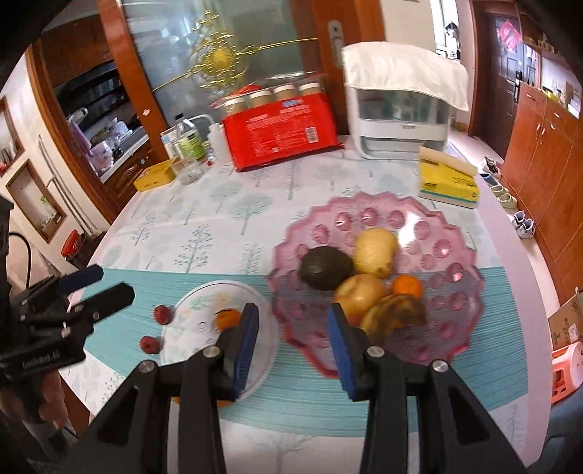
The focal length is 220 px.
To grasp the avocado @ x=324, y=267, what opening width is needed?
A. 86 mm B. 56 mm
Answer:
B. 56 mm
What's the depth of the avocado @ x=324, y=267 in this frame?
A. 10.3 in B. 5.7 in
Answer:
A. 10.3 in
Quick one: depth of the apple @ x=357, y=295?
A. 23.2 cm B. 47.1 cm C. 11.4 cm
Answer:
A. 23.2 cm
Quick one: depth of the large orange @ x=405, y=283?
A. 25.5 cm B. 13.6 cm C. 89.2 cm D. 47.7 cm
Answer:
A. 25.5 cm
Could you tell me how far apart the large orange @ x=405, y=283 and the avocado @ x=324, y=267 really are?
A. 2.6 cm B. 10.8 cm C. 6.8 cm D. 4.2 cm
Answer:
B. 10.8 cm
